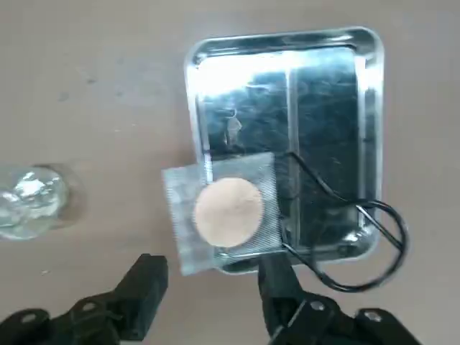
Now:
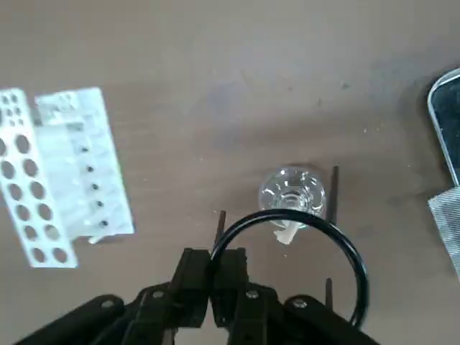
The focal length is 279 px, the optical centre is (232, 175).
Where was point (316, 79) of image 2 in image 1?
[59, 69]
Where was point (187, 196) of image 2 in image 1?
out of view
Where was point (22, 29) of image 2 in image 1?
out of view
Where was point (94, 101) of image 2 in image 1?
out of view
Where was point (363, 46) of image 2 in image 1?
[105, 39]
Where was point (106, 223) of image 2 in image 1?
out of view
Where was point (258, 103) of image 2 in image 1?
out of view
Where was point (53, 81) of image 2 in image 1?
out of view
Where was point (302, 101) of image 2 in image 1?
[46, 93]
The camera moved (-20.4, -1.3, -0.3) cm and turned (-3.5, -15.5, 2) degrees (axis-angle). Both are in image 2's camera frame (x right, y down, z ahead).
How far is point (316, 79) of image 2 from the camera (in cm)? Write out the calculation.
Match in image 1: (59, 69)
Lens distortion: small
Without the rotation = (59, 69) rotated by (3.5, 15.5, -2) degrees = (144, 67)
Parallax in x = 144 − 316 = -172 px
Pixels from centre = 144 − 232 = -88 px
Depth = (focal length × move right − pixels from centre × move ahead) / parallax = (279 × (-20.4) − (-88) × (-0.3)) / (-172) = (-5691.6 − 26.4) / (-172) = -5718 / (-172) = 33.2 cm
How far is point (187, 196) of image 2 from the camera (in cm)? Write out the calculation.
Match in image 1: out of view, so can't triangulate
Depth ≈ 40.3 cm
